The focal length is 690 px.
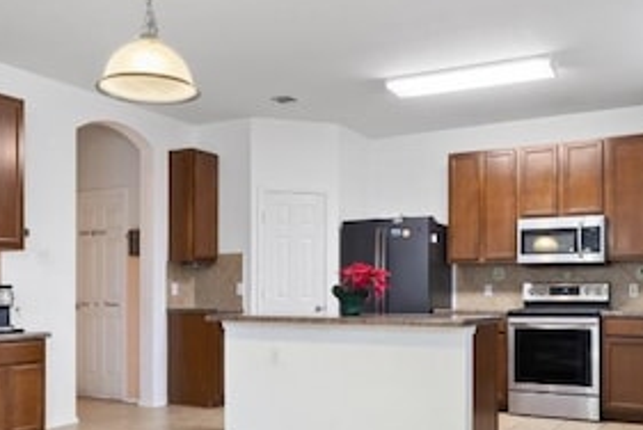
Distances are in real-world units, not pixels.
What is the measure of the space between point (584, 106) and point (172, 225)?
13.3 ft

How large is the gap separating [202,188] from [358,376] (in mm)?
3328

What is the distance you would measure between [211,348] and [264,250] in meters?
1.10

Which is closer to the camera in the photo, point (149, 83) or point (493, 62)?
point (149, 83)

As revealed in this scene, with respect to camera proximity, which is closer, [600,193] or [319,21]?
[319,21]

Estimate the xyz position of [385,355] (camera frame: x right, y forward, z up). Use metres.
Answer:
(0.39, 4.12, -0.87)

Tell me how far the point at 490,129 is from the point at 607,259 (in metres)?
1.83

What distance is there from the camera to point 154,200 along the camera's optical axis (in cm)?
681

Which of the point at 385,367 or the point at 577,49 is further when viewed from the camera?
the point at 577,49

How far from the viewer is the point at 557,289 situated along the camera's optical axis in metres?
6.50

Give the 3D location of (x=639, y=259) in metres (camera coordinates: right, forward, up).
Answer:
(2.87, 6.16, -0.42)

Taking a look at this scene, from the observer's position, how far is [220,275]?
695 centimetres

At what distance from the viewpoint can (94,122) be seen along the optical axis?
20.3ft

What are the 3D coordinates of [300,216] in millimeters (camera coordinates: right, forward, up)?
(-204, 7025, -42)

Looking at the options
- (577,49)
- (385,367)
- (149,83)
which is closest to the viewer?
(149,83)

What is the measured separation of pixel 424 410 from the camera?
3.95 metres

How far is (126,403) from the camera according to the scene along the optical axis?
6.77 m

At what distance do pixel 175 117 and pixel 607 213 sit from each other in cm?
422

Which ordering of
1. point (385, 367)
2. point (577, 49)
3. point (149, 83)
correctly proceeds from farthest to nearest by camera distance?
1. point (577, 49)
2. point (385, 367)
3. point (149, 83)

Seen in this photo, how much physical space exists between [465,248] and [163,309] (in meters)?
3.06

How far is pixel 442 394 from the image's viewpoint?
3901 millimetres

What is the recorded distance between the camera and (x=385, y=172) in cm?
770

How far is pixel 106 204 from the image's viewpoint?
741 centimetres
